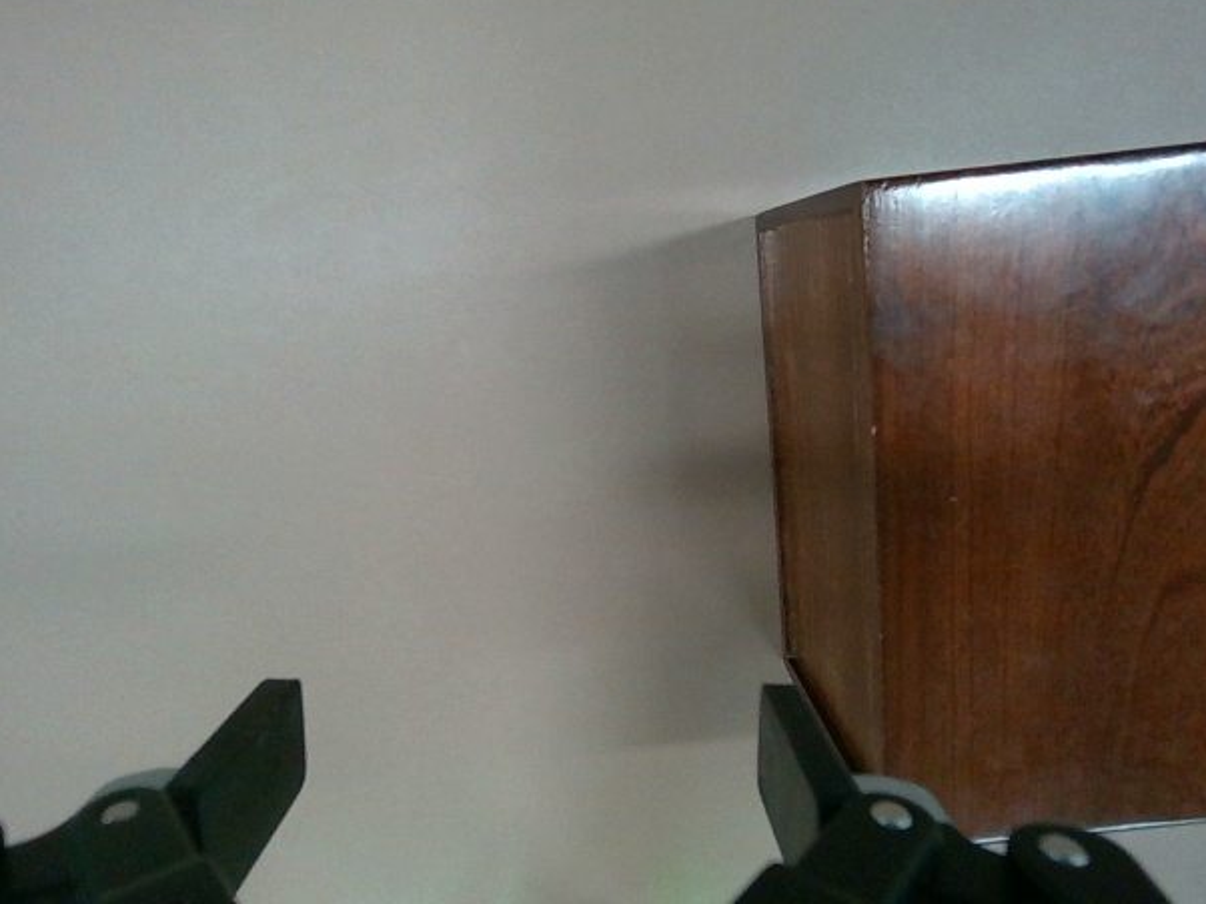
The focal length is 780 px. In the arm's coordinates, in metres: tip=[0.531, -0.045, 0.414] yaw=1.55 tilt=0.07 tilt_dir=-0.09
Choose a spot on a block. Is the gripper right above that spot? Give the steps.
Block: at (988, 337)
Spot straight below the gripper: (568, 426)
Error right in the image ≈ 0.199 m
Error up in the image ≈ 0.070 m
Image right, in the arm's axes = (cos(yaw), sin(yaw)) = (cos(1.55), sin(1.55)) = (0.021, 1.000)
Image up, in the arm's axes = (-sin(yaw), cos(yaw)) = (-1.000, 0.021)
Move = error right × image right + error up × image up = 0.199 × (0.021, 1.000) + 0.070 × (-1.000, 0.021) = (-0.066, 0.200) m
Goal = tip + move = (0.531, -0.045) + (-0.066, 0.200) = (0.465, 0.155) m
Distance to move = √((-0.066)² + 0.200²) = 0.211 m
Lined up (within 0.02 m)? 0.211 ≥ 0.02, so no
